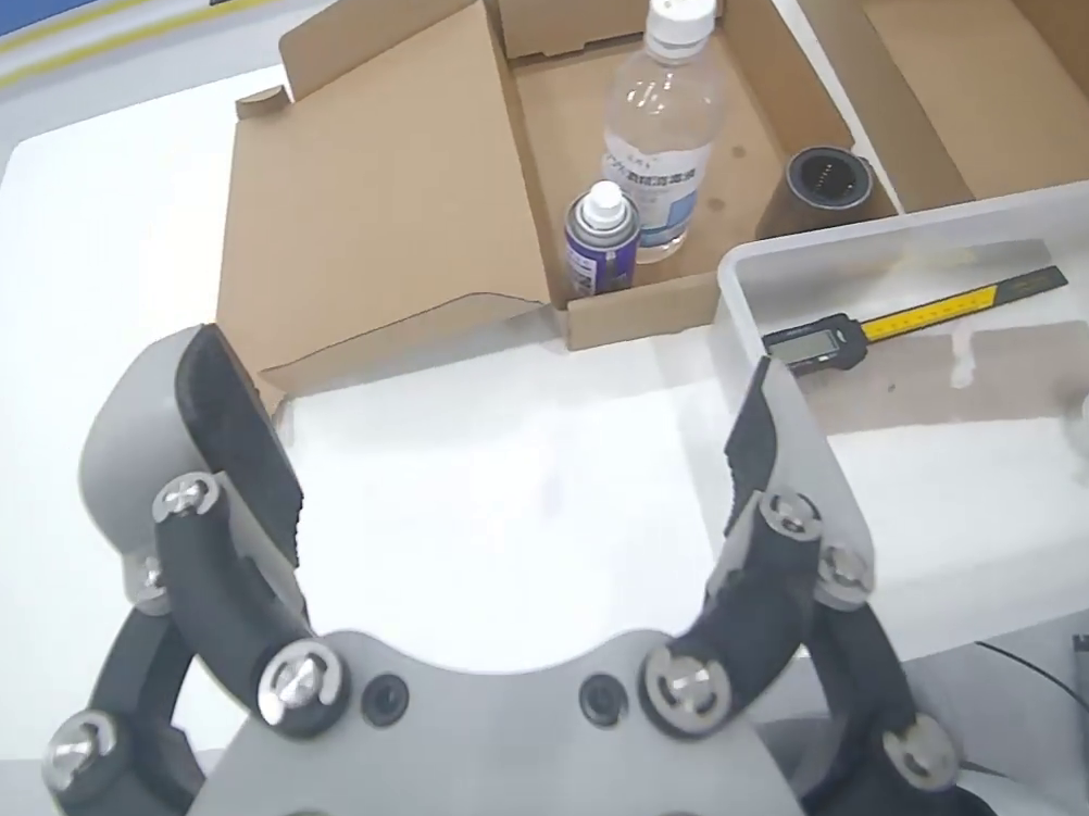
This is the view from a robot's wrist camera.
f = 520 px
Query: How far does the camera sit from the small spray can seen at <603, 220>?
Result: From the lens, the small spray can seen at <603, 220> is about 28.7 centimetres away.
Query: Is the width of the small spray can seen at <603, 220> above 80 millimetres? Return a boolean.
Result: False
